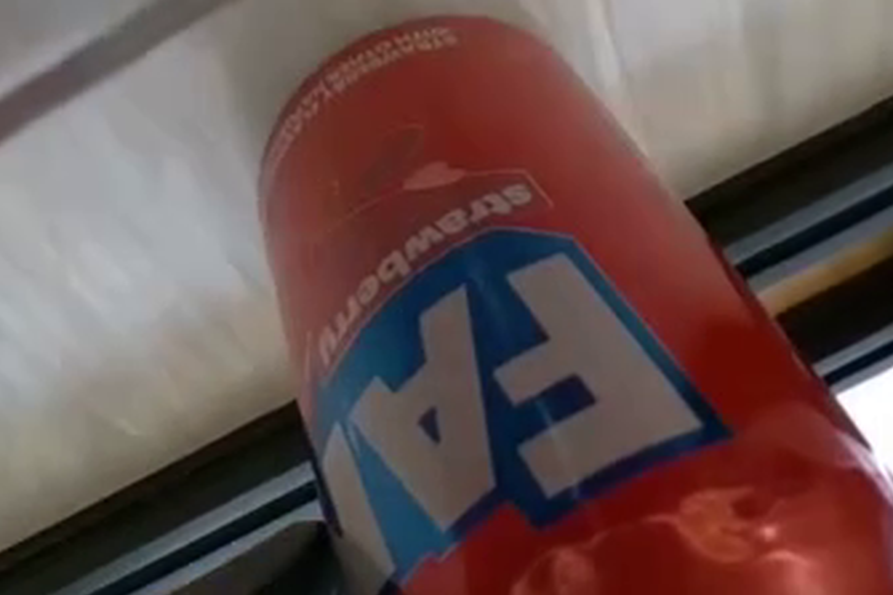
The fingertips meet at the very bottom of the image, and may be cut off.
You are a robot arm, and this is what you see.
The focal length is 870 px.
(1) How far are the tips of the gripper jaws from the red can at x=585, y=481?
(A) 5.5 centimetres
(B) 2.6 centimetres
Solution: (B) 2.6 centimetres
